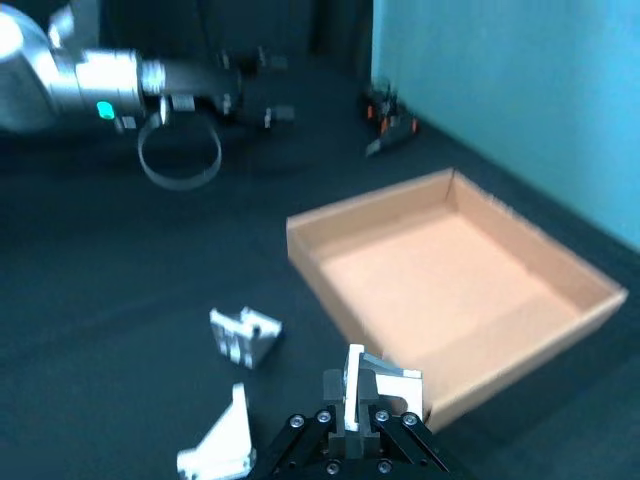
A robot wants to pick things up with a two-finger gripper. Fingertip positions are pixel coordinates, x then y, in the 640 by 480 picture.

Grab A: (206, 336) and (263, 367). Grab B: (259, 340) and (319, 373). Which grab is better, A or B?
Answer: A

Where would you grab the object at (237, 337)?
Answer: [[200, 319], [290, 364]]

